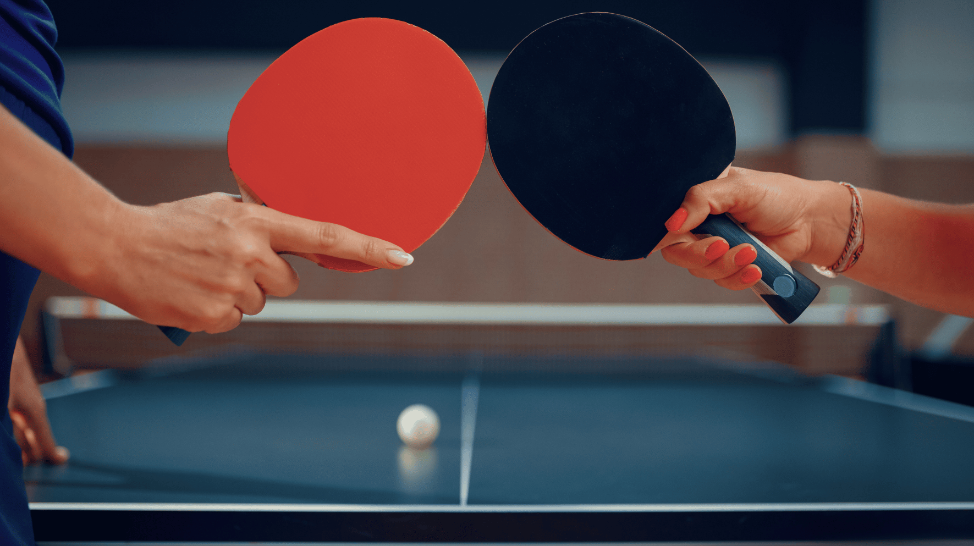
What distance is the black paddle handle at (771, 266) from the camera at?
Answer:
44.7 centimeters
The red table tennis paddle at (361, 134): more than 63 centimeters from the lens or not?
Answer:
No
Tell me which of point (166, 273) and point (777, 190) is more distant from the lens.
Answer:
Point (777, 190)
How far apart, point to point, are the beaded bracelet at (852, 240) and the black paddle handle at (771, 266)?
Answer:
10.0 centimeters
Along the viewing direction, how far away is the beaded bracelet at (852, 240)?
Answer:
50.8 centimeters
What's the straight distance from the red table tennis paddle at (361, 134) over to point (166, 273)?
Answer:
13.5 centimeters
